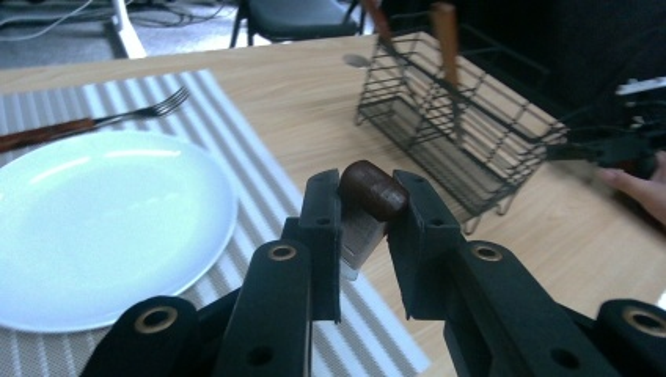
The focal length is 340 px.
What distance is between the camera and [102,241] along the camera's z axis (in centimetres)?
27.5

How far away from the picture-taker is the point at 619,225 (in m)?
0.42

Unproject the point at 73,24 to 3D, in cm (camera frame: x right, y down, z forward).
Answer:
(-125.9, -79.6, 163.6)

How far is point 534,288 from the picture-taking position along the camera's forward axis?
61mm

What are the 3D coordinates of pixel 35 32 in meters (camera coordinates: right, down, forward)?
(-1.352, -0.711, 1.539)

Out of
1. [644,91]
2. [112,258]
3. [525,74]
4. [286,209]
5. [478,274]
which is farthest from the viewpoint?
[525,74]

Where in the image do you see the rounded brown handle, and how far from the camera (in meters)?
[374, 190], 0.091 meters

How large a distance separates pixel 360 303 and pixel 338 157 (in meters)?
0.18

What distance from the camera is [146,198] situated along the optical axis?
1.017ft

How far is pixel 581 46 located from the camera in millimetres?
1189

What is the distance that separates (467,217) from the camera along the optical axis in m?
0.38

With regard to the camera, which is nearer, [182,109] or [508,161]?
[182,109]

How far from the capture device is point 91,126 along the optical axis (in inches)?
14.05

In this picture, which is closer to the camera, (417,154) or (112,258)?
(112,258)

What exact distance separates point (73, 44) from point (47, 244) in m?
1.73

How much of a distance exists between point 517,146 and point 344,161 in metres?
0.27

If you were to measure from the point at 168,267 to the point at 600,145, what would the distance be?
51.1 centimetres

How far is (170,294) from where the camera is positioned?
0.822ft
